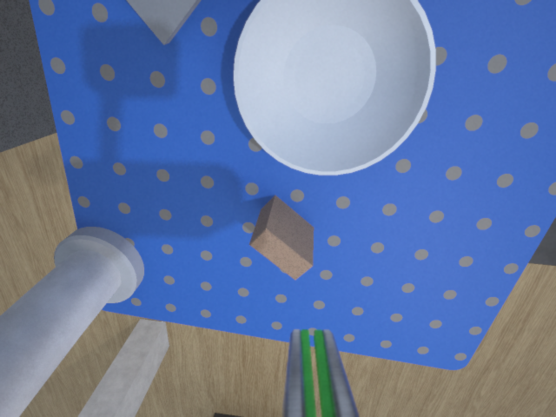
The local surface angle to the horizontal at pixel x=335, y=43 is 0 degrees.
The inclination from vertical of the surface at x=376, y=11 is 39 degrees.
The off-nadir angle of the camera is 28 degrees.
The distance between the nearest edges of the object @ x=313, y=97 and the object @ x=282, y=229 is 45 mm.
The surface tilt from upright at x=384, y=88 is 50 degrees.
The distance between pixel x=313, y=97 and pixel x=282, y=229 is 106 mm.
